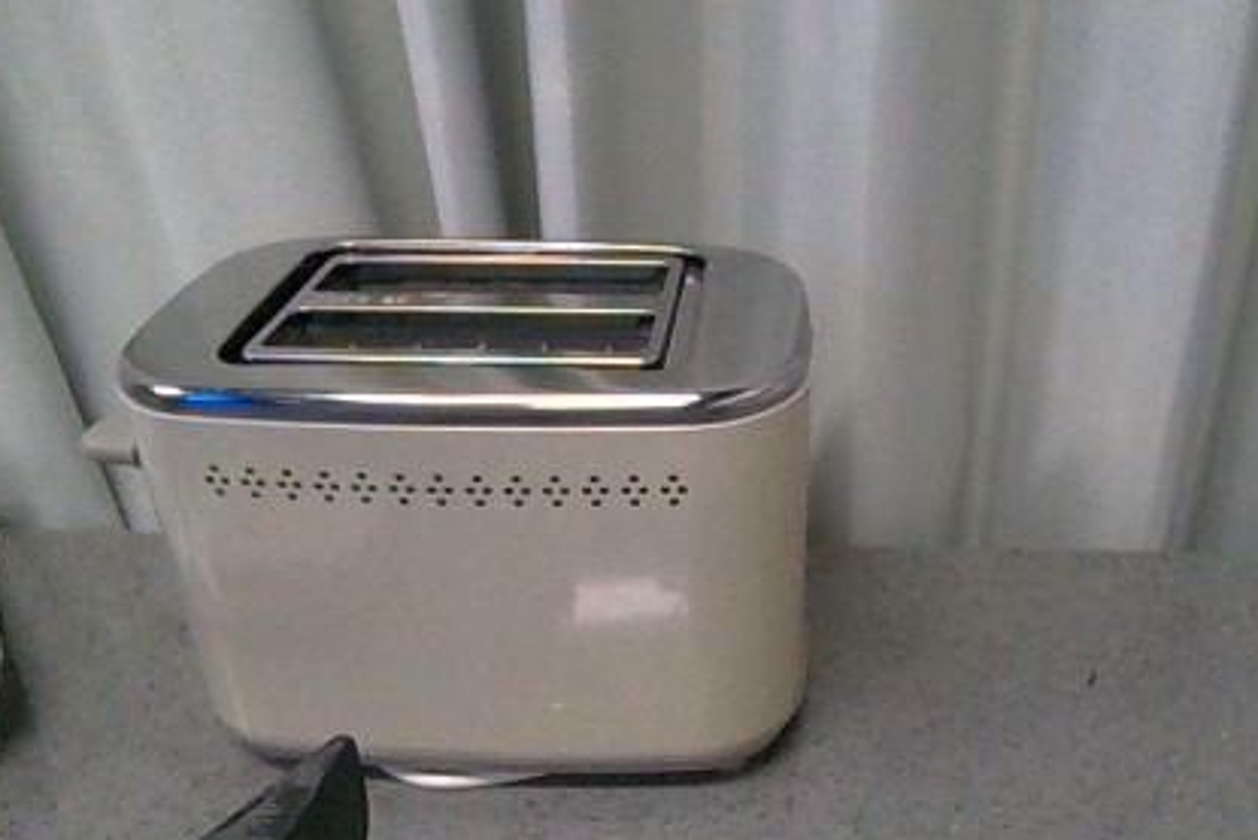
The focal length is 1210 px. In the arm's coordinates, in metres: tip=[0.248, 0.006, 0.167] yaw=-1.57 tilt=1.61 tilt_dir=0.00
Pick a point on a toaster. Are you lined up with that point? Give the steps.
Toaster: pixel (480, 520)
Going straight down, the gripper lands: below the image
Gap right in the image ≈ -0.103 m
Gap up in the image ≈ 0.292 m
Image right, in the arm's axes = (cos(yaw), sin(yaw)) = (cos(-1.57), sin(-1.57)) = (0.001, -1.000)
Image up, in the arm's axes = (-sin(yaw), cos(yaw)) = (1.000, 0.001)
Move = gap right × image right + gap up × image up = -0.103 × (0.001, -1.000) + 0.292 × (1.000, 0.001) = (0.292, 0.103) m
New position = tip + move = (0.248, 0.006) + (0.292, 0.103) = (0.540, 0.109) m
Distance to move = √(0.292² + 0.103²) = 0.310 m
Lined up (within 0.02 m)? 0.310 ≥ 0.02, so no
